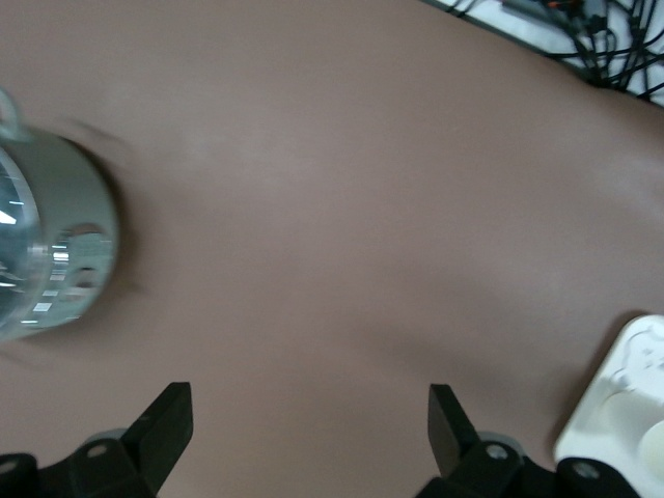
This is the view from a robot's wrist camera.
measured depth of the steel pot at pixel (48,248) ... 37.5 cm.
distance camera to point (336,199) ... 48.4 cm.
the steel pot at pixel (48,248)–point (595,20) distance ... 61.7 cm.
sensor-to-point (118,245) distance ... 50.3 cm.
